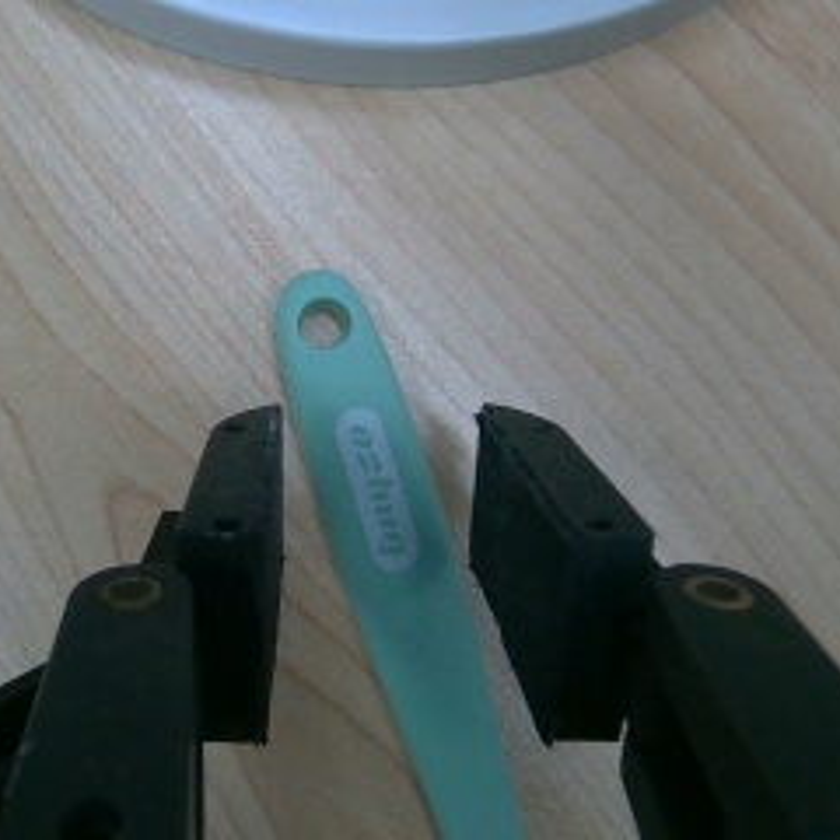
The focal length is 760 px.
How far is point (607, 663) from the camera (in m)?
0.074
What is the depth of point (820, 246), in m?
0.124
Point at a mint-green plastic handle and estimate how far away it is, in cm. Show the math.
Position in the image: (386, 533)
Edges: (344, 578), (450, 542)
Apparent size = √((450 − 344)² + (578 − 542)²) = 112 px
Real size ≈ 1.7 cm
Depth = focal length × real size / apparent size = 760 × 1.7 / 112 = 11.5 cm
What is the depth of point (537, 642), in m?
0.079
